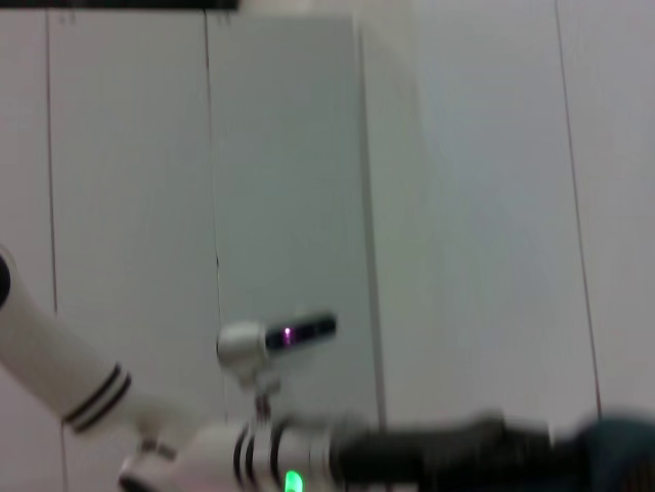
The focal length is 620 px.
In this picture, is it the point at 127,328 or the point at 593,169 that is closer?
the point at 593,169

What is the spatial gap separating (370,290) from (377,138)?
0.316 m

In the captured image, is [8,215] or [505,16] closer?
[505,16]

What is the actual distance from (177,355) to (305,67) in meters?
0.660

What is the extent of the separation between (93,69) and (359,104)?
0.553m

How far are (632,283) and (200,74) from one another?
3.261 ft

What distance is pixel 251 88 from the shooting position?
1.319 m

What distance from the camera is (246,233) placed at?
1280mm

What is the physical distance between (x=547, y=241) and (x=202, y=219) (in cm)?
75.6

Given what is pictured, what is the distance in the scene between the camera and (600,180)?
624 millimetres

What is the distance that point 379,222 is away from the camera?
49.69 inches

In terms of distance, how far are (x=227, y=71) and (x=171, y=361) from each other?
0.611m

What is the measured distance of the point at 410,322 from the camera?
1136mm

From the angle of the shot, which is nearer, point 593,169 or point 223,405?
point 593,169

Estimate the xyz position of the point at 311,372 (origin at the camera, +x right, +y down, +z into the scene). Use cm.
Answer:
(-4.7, 25.4, 127.3)

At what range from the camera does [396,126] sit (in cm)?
113.4

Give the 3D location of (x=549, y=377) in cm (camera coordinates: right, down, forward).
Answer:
(25.3, 15.2, 73.5)

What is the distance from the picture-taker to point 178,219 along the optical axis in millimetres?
1261

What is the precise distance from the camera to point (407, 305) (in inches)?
44.90

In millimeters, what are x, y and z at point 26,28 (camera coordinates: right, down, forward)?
(-624, -446, 1266)

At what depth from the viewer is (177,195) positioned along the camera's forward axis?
126.7cm
